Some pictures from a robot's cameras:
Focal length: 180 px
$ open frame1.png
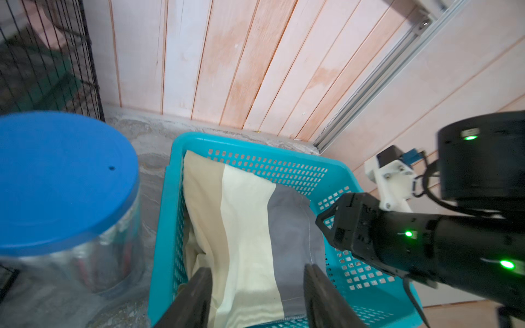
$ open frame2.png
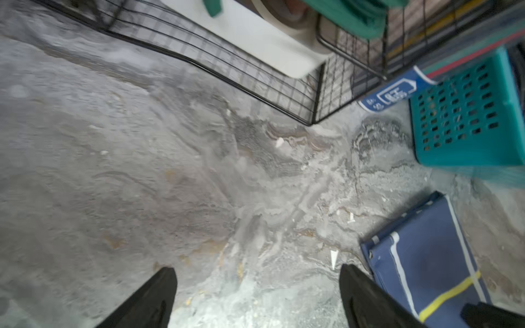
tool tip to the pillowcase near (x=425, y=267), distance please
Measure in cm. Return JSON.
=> {"estimate_cm": 25.9}
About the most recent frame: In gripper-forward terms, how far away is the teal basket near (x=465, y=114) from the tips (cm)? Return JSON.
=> {"estimate_cm": 14.8}
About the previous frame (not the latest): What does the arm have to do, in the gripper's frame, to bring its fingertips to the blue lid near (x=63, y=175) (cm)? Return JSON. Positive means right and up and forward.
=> {"right_cm": -9.3, "up_cm": 4.5, "forward_cm": 1.4}
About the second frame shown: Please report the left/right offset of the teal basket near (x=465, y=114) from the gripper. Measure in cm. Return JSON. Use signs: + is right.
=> {"right_cm": 23.5}
